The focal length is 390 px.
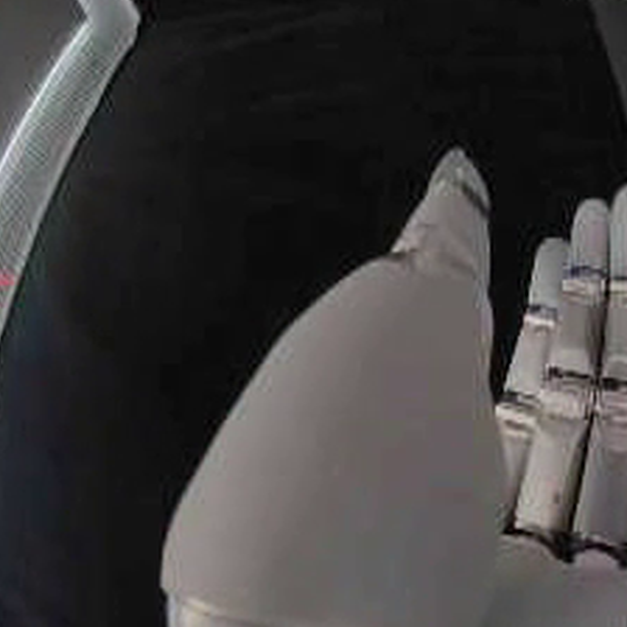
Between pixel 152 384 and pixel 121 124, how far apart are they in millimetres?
845

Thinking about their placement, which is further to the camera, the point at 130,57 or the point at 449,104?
the point at 130,57

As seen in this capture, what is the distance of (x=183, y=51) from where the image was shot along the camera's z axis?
4.300 ft

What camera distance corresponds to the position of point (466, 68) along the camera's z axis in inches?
34.95

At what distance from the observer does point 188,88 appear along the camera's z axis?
1194 mm

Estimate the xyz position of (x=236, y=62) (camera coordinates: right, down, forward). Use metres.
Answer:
(-0.285, -0.642, 1.166)

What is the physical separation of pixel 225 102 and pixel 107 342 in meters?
0.628

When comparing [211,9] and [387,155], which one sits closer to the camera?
[387,155]

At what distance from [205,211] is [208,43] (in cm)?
67.6

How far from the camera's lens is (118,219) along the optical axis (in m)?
1.058

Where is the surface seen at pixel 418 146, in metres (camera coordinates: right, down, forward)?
(0.231, -0.312, 0.827)

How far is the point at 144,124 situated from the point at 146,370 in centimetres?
72.0

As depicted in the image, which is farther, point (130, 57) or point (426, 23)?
point (130, 57)

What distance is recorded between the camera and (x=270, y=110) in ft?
3.341

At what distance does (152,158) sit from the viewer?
1.109 metres

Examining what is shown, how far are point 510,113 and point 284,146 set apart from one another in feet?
1.879

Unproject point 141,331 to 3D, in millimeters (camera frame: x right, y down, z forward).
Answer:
(-411, 33, 883)

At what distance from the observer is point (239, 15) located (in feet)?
4.261

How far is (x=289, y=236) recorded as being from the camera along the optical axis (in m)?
0.835

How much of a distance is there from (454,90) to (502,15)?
1.181ft

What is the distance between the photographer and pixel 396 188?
2.622ft
